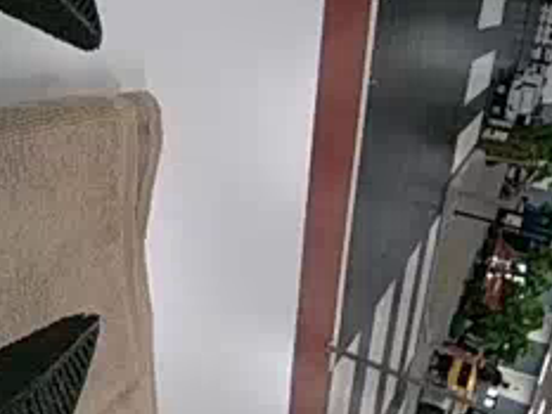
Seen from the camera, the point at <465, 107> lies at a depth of 21.1 feet.
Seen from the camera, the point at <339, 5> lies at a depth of 8.5 feet.
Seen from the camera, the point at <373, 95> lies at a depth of 11.0 feet.
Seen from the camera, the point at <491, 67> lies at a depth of 25.1 feet.
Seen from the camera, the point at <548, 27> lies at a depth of 43.2 feet.
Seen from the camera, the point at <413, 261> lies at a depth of 18.9 feet.
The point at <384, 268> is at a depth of 15.4 feet.
